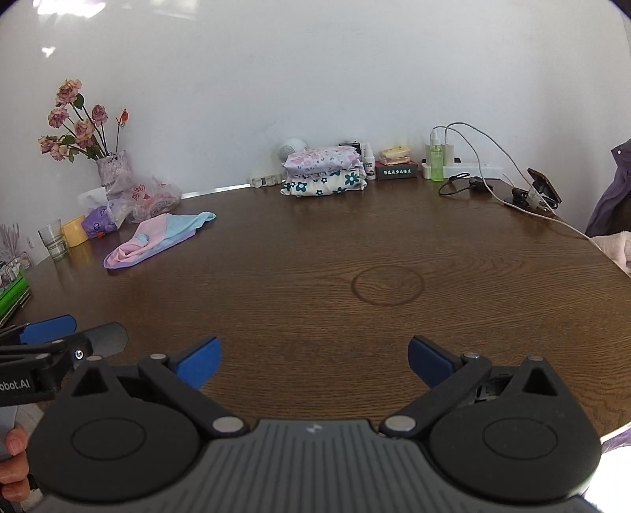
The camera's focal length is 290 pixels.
What distance is the table near (316, 253) from the camera at? (Unit: inches) Number only.
15.4

What distance is the spot at (359, 134) from the camera at? (Unit: inches) Number only.
30.1

What distance is the spot at (209, 321) from the camera at? (Unit: inches) Number only.
11.4

What distance is the spot at (228, 171) from the camera at? (Unit: inches) Number only.
34.6

What distance is the spot at (218, 392) from the camera at? (Unit: inches) Number only.
8.0

What distance is the spot at (230, 261) from the camera at? (Unit: inches) Number only.
16.0

Where along the depth axis is the spot at (223, 82), counting from the camera? (Unit: inches) Number only.
29.1

Depth reading at the spot at (182, 51)? (Unit: inches) Number only.
27.2

